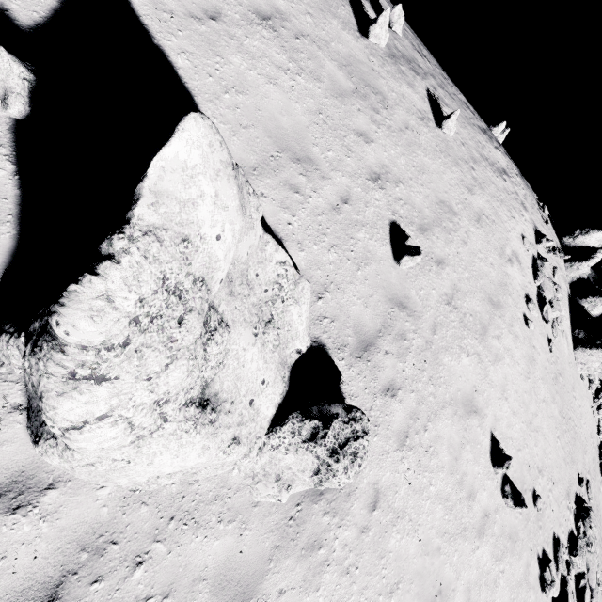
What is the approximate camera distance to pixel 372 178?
7.43m

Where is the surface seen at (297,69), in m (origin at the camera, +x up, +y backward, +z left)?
(5.10, -6.62, 0.07)

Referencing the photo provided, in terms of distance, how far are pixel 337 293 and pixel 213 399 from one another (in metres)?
3.39

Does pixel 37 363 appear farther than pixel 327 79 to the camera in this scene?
No

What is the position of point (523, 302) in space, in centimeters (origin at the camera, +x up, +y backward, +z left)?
(-6, -1303, -963)

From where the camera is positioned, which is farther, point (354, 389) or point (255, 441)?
point (354, 389)

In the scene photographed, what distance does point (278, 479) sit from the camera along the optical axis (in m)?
4.29

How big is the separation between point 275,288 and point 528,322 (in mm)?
12876

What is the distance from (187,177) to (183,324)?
1112 millimetres

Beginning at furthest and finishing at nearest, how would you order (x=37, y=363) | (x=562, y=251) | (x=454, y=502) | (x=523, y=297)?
(x=562, y=251) > (x=523, y=297) > (x=454, y=502) > (x=37, y=363)

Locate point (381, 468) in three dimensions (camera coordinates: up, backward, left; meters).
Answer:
(-3.27, -5.86, -1.57)

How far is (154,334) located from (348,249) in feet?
16.1

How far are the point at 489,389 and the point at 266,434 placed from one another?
27.5 feet

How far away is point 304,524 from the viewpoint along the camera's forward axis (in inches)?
183

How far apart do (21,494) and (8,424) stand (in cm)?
68

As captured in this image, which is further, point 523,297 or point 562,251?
point 562,251

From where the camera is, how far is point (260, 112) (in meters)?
5.71

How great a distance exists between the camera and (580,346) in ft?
62.5

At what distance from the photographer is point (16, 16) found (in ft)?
12.1

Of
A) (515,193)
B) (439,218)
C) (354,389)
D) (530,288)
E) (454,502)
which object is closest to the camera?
(354,389)

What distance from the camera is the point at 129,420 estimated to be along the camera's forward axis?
2.28m

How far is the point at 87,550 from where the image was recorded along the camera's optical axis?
10.2ft

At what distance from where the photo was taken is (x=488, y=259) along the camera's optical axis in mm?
11078
